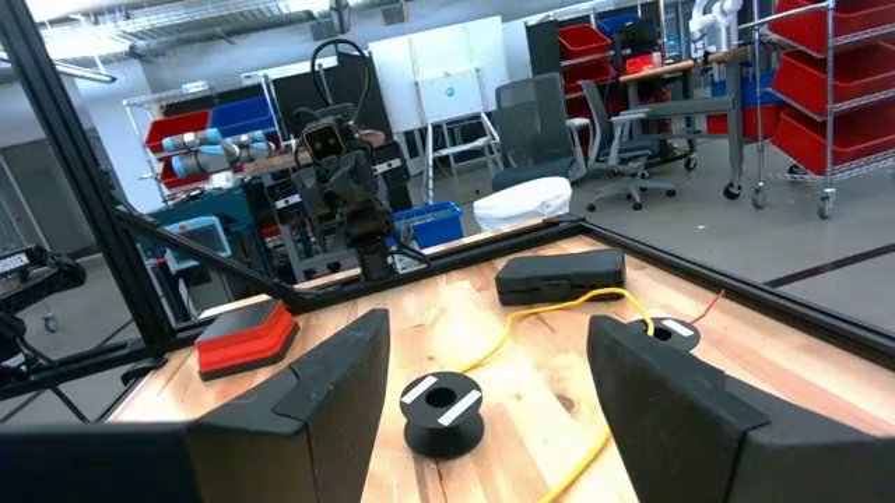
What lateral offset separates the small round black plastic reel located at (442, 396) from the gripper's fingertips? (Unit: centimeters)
1.8 centimetres to the left
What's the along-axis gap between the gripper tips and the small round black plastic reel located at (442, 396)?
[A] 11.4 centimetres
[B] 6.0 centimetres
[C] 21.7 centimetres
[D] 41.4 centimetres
C
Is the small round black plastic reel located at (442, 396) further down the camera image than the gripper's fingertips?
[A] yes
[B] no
A
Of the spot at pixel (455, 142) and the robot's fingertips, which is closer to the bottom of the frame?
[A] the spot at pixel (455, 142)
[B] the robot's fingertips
B
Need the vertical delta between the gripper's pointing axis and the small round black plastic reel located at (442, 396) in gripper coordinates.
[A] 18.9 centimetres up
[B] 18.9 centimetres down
B
